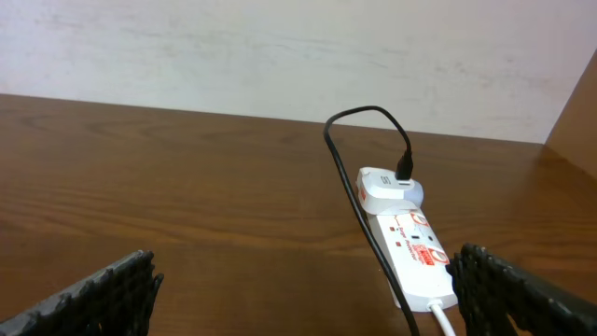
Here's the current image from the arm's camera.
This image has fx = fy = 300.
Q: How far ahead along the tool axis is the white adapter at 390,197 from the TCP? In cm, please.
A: 22.5 cm.
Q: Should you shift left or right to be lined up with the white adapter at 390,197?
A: Right.
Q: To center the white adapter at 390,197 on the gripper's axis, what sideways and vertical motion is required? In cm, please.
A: 10.5 cm right, 10.2 cm down.
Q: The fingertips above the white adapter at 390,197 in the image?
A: No.
